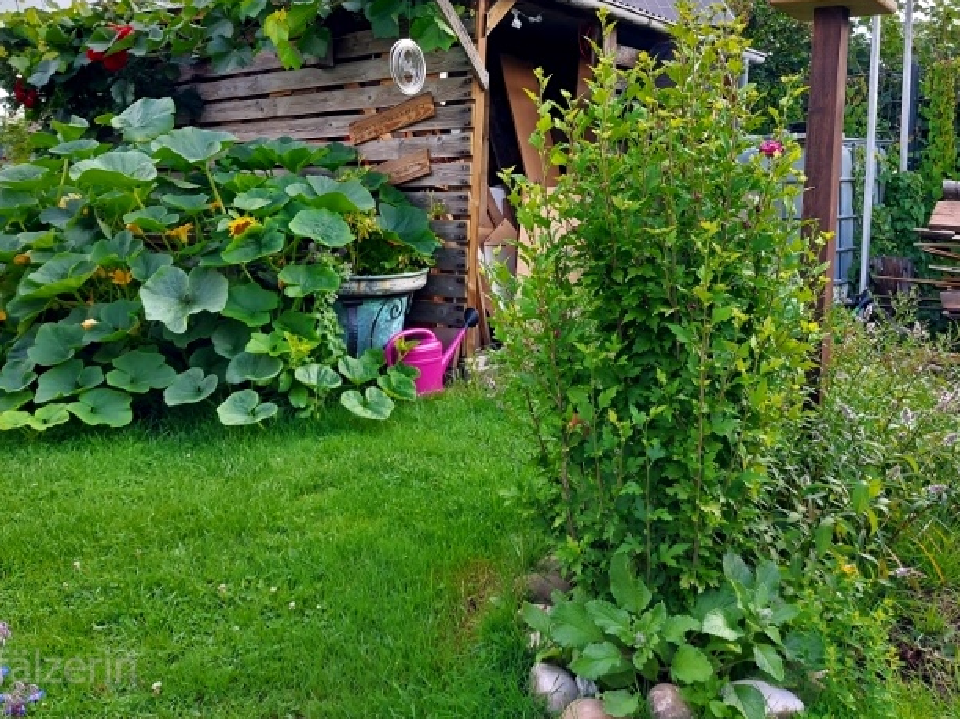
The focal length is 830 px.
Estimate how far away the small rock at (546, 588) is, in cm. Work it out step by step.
Edges: (523, 587), (569, 587)
Physical size ≈ 11.7 cm
Apparent size = 569 - 523 = 46 px
Depth = focal length * physical size / apparent size = 830 * 11.7 / 46 = 211.1 cm
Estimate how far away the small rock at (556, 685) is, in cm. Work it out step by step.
Edges: (532, 664), (568, 704)
Physical size ≈ 11.1 cm
Apparent size = sqrt((568 - 532)^2 + (704 - 664)^2) = 54 px
Depth = focal length * physical size / apparent size = 830 * 11.1 / 54 = 170.6 cm
